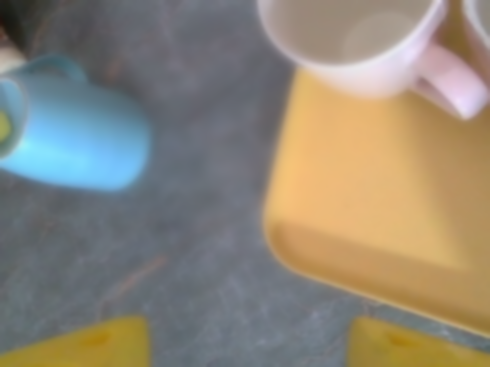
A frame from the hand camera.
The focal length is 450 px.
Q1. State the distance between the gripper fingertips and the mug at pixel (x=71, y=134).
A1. 25.0 cm, roughly.

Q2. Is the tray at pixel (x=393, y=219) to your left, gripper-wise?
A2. No

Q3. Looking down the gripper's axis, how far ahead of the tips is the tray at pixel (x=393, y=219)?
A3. 15.9 cm or so.

